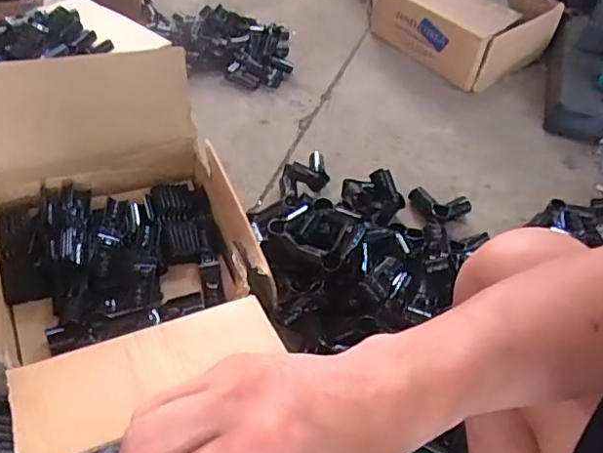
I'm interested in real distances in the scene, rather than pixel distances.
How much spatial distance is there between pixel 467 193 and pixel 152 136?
57.6 centimetres

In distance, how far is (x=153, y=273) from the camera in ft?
2.572

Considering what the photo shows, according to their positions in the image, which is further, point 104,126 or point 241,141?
point 241,141

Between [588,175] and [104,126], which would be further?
[588,175]

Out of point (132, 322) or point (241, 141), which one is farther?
point (241, 141)

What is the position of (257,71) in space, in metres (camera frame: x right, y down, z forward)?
(-0.102, -0.351, 1.261)

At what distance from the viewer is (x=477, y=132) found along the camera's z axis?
117.1cm

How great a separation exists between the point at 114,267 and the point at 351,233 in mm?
342

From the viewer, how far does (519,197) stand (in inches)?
41.72

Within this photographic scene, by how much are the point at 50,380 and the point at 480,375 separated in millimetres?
501

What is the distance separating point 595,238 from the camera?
965 mm

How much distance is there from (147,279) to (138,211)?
4.92 inches

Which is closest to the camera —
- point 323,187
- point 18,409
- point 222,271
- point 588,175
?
point 18,409

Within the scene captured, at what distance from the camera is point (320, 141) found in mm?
1128

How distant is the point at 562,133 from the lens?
121.0cm

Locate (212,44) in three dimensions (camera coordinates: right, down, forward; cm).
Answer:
(-21.0, -42.7, 129.8)

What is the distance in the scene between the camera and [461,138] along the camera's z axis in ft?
3.802

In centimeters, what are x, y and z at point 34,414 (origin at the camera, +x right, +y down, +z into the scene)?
(-28.5, 20.0, 57.8)

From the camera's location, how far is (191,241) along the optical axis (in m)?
0.829

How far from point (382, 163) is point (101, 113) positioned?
0.524m

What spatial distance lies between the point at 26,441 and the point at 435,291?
0.550 meters

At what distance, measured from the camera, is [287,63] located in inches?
50.63

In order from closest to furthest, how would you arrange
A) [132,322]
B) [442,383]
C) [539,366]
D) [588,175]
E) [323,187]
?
1. [442,383]
2. [539,366]
3. [132,322]
4. [323,187]
5. [588,175]
